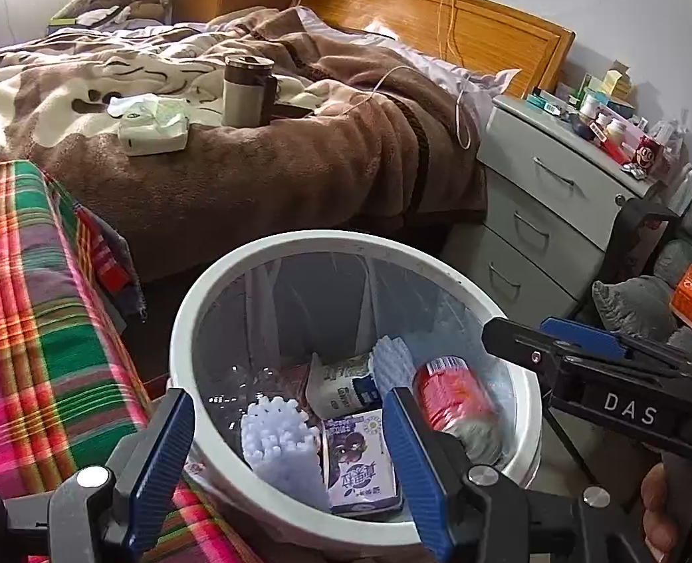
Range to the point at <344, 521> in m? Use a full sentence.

Judging by eye, the point at <344, 521> is 0.162 m from the camera.

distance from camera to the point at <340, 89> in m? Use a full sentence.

The z-distance from the camera to the point at <340, 89> is 0.823 m.

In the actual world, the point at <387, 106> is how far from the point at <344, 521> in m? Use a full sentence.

The point at <344, 521> lies at a distance from the point at <387, 106> of about 0.787 m.

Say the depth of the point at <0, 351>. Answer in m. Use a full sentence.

The distance between the lens and the point at <0, 351> is 0.170 m.

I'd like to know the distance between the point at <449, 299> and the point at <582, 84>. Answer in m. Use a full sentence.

The estimated distance from the point at <582, 84> to the point at <449, 299> is 1.132 m.

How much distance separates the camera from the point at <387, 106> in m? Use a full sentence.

The point at <387, 106> is at a depth of 0.791 m.

